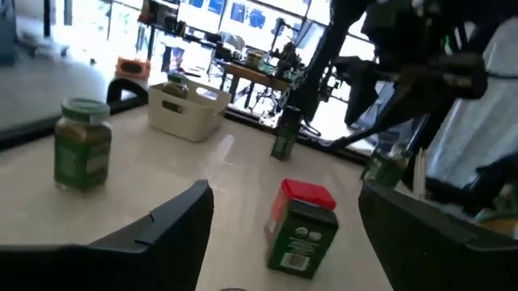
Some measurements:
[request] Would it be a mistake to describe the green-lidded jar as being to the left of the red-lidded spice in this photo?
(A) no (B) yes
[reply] A
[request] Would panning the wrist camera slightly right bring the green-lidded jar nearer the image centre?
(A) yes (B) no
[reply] B
